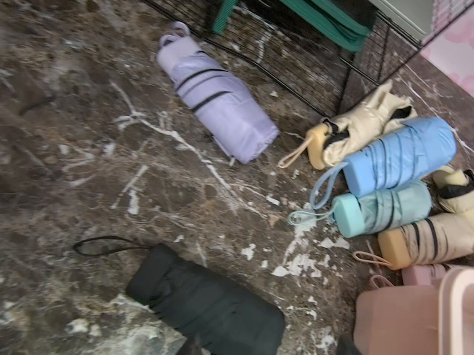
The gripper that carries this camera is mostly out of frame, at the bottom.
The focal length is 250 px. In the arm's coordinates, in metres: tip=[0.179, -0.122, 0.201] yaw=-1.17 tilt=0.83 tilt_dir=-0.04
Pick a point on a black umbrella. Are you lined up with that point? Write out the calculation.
Black umbrella: at (208, 305)
Going straight down, the gripper lands at: (197, 306)
Gap right in the picture ≈ 0.011 m
Gap up in the picture ≈ 0.001 m
Picture right, in the arm's axes = (cos(yaw), sin(yaw)) = (cos(-1.17), sin(-1.17)) = (0.390, -0.921)
Picture up, in the arm's axes = (-sin(yaw), cos(yaw)) = (0.921, 0.390)
Move = gap right · picture right + gap up · picture up = 0.011 · (0.390, -0.921) + 0.001 · (0.921, 0.390) = (0.005, -0.010) m
Target = tip + move = (0.179, -0.122) + (0.005, -0.010) = (0.184, -0.132) m
Distance to move = √(0.005² + (-0.010)²) = 0.011 m
Lined up (within 0.02 m)? 0.011 < 0.02, so yes
